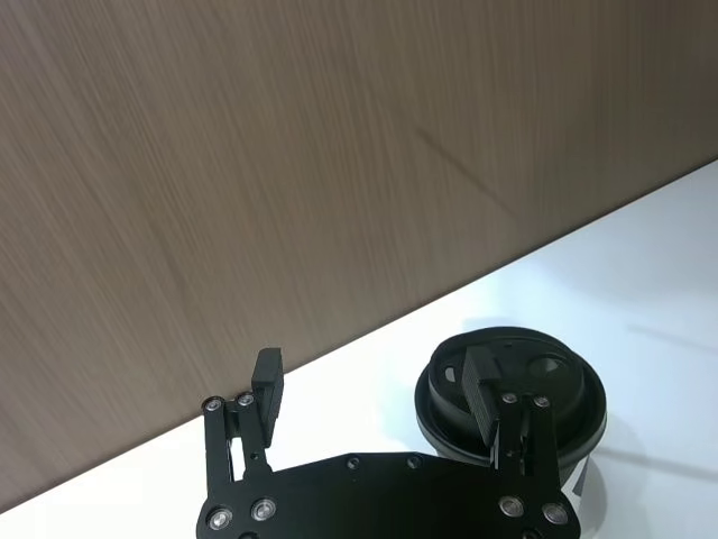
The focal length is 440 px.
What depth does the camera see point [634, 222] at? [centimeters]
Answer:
It's 52.8 centimeters away.
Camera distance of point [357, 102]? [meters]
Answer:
Its depth is about 0.381 meters.
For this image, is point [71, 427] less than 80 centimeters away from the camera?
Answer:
yes
